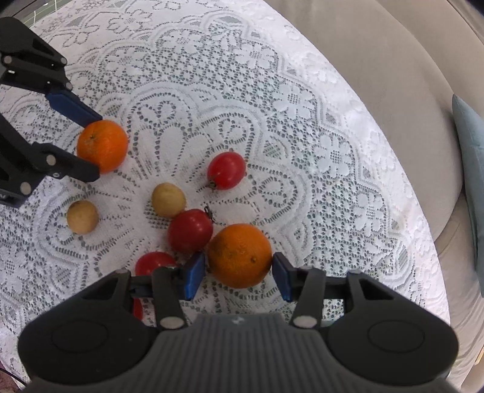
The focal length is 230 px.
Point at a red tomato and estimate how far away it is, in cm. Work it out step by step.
Position in the image: (190, 231)
Edges: (167, 237), (213, 226)
Apparent size = sqrt((213 - 167)^2 + (237 - 226)^2) = 47 px
Physical size ≈ 3.4 cm
Depth = focal length * physical size / apparent size = 230 * 3.4 / 47 = 16.6 cm
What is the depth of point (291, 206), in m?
0.20
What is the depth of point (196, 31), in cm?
22.1
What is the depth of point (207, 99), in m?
0.20
